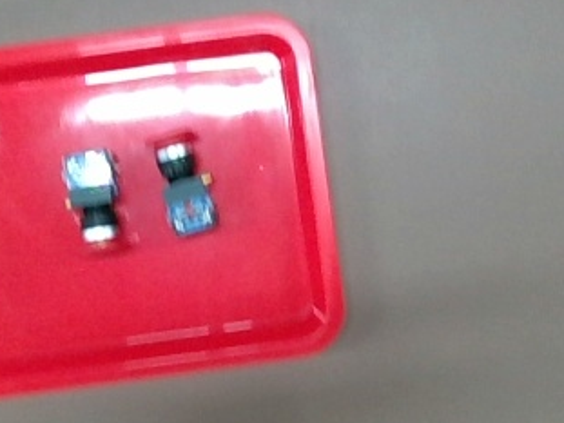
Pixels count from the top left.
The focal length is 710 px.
distance between the red tray seen at x=311, y=189 and point x=372, y=209 (m)	0.060
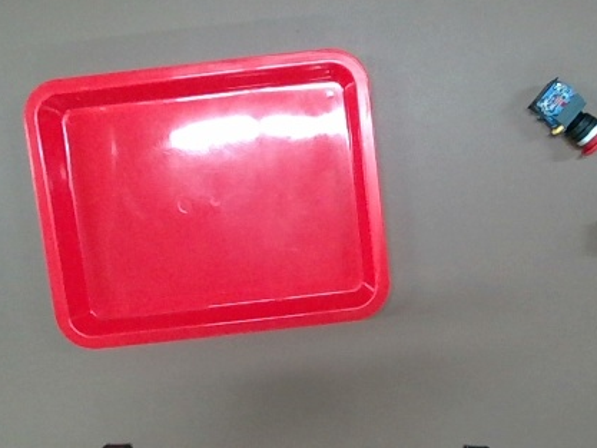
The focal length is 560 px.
distance between point x=228, y=165 and the red tray seen at x=209, y=72 (m)	0.091
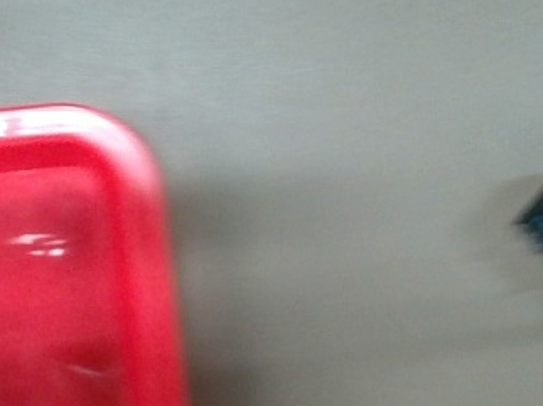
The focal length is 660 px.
distance between point x=199, y=110 and point x=31, y=49 (m)	0.073
